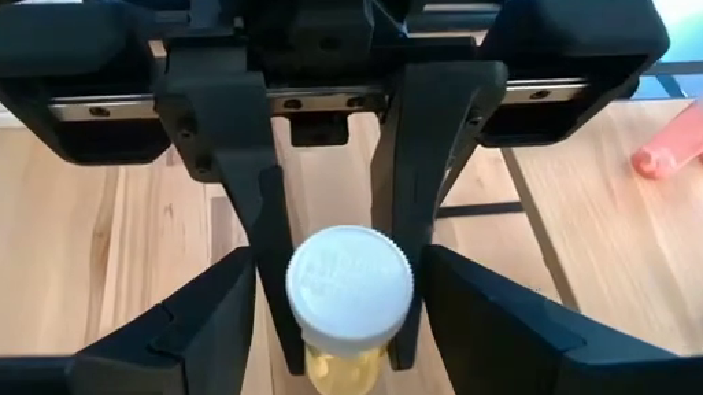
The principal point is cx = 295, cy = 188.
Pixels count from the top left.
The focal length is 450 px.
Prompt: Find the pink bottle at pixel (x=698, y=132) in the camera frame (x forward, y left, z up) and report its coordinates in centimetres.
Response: (24.6, -22.1, 3.0)

